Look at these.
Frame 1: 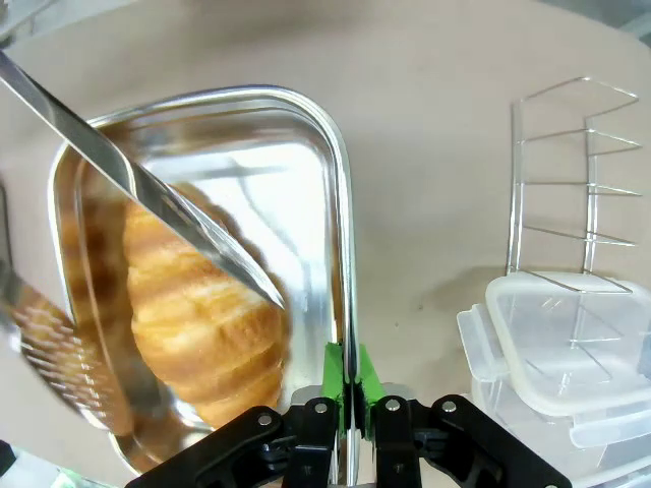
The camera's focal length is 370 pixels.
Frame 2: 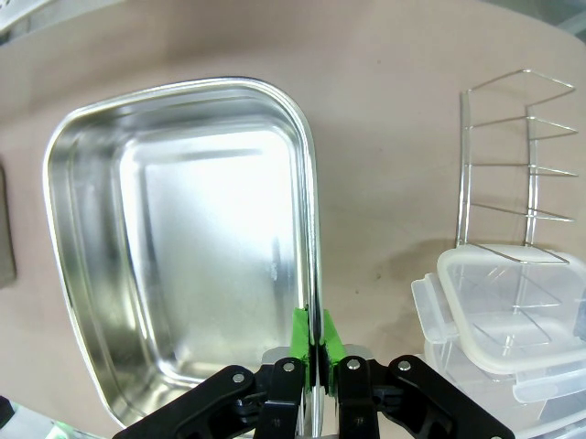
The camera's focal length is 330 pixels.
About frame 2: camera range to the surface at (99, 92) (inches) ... 11.8
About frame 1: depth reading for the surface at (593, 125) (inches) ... 11.0
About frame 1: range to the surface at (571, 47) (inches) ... 10.5
